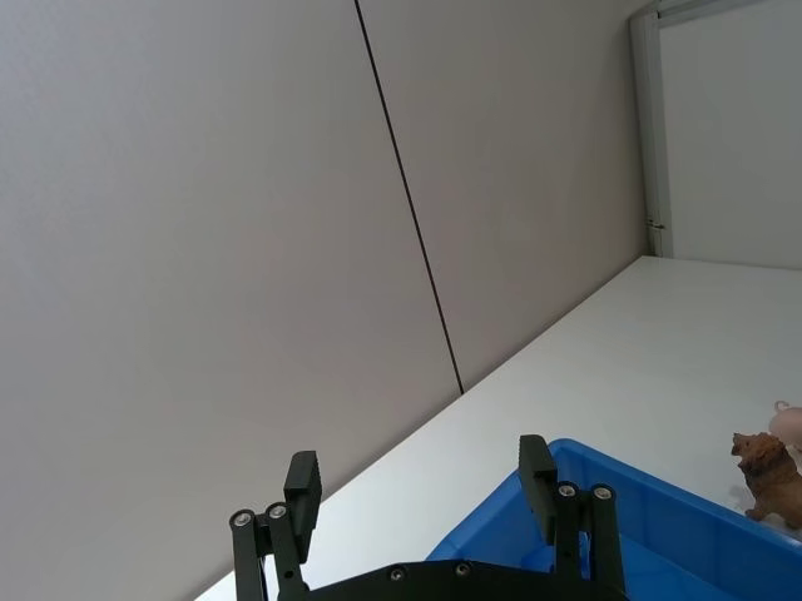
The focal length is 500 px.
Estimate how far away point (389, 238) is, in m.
0.496
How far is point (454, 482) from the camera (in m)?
0.462
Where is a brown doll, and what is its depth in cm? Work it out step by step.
Pixel: (767, 466)
Edge pixels: (766, 433), (766, 513)
Size in the image = 513 - 433 = 80 px
Actual size ≈ 5.3 cm
Distance from the camera = focal length · actual size / size in the image = 500 · 5.3 / 80 = 33.1 cm
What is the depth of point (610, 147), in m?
0.701
